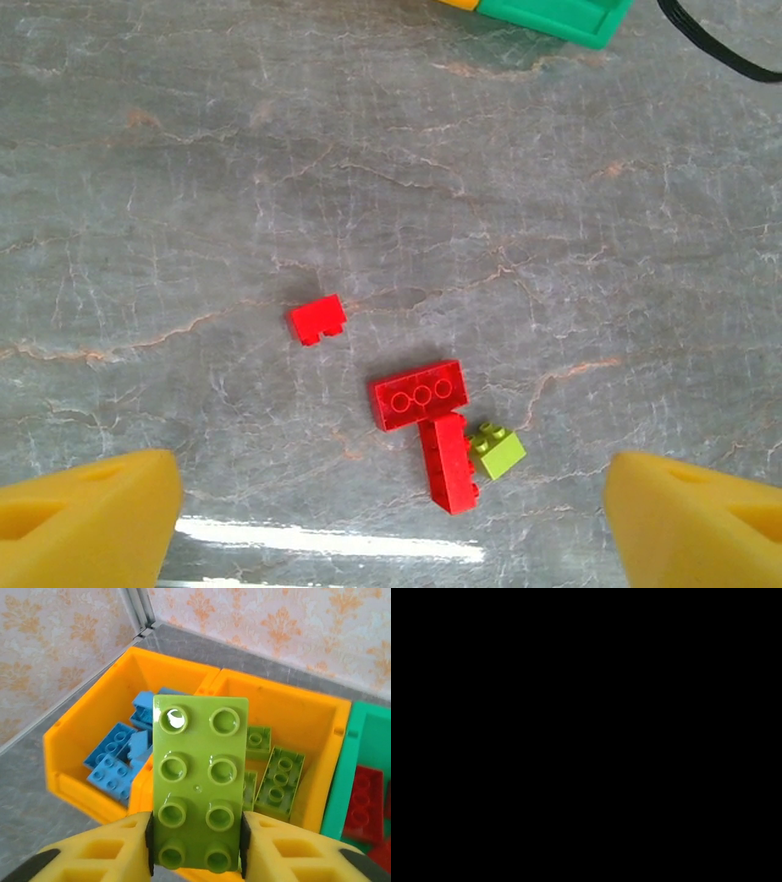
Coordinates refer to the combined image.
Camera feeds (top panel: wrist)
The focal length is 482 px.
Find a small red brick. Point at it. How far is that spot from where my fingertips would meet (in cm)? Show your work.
Where the fingertips would meet: at (391, 473), depth ~ 9.4 cm
Small red brick: at (318, 320), depth ~ 29.7 cm
Forward = object depth - fingertip depth = 29.7 - 9.4 = 20.3 cm
Right of the fingertips ~ -4.2 cm
Down from the fingertips ~ -1.9 cm
Total distance = sqrt(forward**2 + right**2 + down**2) = sqrt(20.3**2 + (-4.2)**2 + (-1.9)**2) = 20.8 cm
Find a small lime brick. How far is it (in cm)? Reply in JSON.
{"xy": [496, 450], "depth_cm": 32.8}
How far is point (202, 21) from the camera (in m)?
0.320
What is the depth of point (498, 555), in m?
0.356
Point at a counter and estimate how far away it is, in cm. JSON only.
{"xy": [550, 184], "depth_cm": 40.2}
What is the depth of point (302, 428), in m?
0.318
